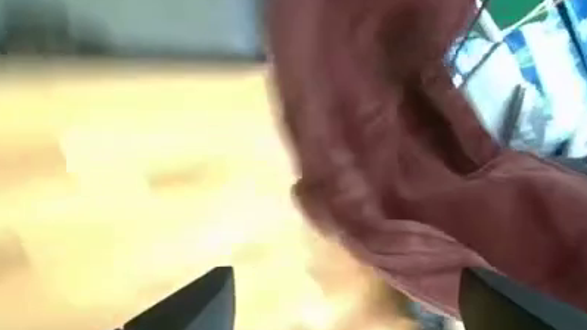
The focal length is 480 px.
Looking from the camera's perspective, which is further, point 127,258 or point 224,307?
point 127,258

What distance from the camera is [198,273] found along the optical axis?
477 millimetres

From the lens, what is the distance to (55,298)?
0.376m

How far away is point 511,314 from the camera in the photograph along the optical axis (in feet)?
0.265

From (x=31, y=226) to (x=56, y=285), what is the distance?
2.05 inches

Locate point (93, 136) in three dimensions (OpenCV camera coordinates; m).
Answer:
(-0.189, -0.026, 0.462)

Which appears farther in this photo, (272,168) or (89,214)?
(272,168)

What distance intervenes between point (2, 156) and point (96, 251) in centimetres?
10.6

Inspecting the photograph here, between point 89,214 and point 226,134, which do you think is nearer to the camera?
point 89,214

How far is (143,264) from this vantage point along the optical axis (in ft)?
1.445

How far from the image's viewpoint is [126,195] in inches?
18.03

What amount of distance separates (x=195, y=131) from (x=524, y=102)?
1067mm

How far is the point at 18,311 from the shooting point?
1.163ft

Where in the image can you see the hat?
(421, 158)

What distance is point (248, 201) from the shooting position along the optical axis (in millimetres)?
566

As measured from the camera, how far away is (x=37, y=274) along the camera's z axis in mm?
375

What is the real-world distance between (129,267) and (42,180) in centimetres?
10.4

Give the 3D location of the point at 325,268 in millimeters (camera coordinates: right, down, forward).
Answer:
(42, 135, 610)
